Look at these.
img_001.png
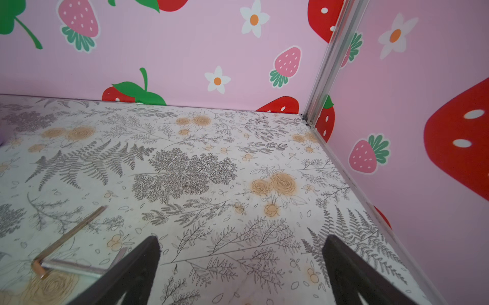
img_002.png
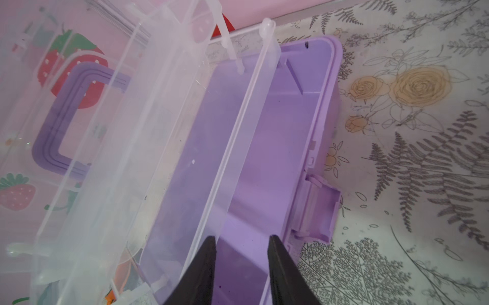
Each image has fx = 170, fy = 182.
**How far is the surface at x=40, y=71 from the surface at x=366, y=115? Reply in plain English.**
That's roughly 0.707 m.

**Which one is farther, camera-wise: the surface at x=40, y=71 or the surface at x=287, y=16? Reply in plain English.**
The surface at x=40, y=71.

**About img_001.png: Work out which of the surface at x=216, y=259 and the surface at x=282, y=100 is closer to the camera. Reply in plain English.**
The nearer one is the surface at x=216, y=259.

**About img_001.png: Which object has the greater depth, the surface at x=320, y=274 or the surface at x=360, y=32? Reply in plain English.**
The surface at x=360, y=32 is more distant.

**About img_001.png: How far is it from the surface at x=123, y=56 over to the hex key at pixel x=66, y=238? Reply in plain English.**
Close to 0.352 m.

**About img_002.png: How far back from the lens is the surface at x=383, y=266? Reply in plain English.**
About 0.136 m from the camera.

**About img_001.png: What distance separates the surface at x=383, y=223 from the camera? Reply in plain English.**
About 0.270 m.

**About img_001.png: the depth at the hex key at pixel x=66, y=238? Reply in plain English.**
0.183 m, roughly.

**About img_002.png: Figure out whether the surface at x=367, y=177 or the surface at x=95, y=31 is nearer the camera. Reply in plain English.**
the surface at x=367, y=177

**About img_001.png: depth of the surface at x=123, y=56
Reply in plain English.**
Depth: 0.380 m.

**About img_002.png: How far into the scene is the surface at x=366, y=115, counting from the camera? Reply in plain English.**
Somewhere near 0.175 m.

